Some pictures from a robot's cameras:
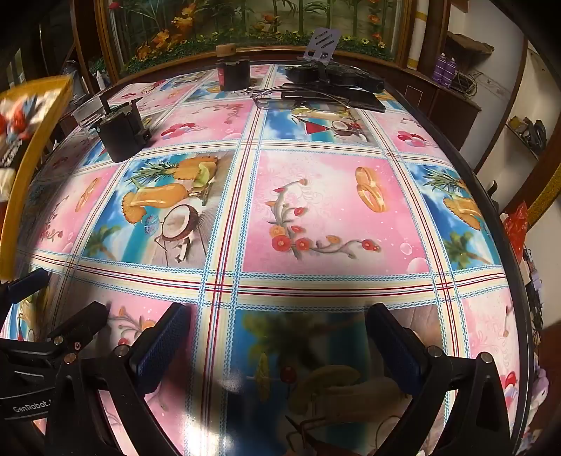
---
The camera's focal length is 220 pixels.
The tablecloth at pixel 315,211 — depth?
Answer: 0.157 metres
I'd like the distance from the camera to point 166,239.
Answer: 0.145 metres
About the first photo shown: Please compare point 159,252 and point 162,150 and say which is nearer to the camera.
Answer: point 159,252
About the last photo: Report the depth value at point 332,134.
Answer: 0.219 metres
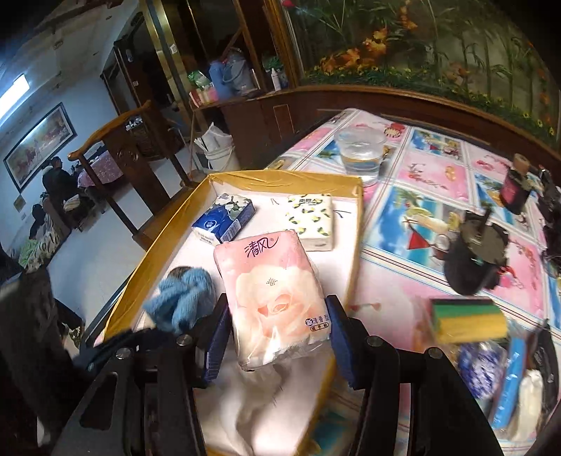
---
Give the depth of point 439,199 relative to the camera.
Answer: 0.253 metres
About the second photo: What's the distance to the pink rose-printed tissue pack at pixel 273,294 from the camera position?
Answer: 0.111 metres
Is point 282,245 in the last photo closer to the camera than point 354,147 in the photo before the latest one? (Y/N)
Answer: Y
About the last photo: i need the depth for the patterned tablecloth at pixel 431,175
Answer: 0.291 metres
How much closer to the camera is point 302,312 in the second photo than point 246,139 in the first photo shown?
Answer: 0.104 metres
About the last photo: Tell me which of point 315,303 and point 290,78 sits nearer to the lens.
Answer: point 315,303
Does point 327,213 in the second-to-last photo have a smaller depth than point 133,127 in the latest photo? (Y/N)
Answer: Y
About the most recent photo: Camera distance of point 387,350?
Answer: 0.070 metres
